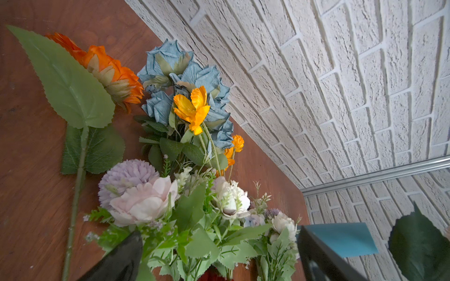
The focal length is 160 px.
Operator: After a quarter turn to the left, which edge would the white bloom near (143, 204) be closer to, the top or bottom?
Robot: Bottom
Operator: For someone behind the camera facing the same way, is the white bloom on their left-hand side?
Robot: Yes
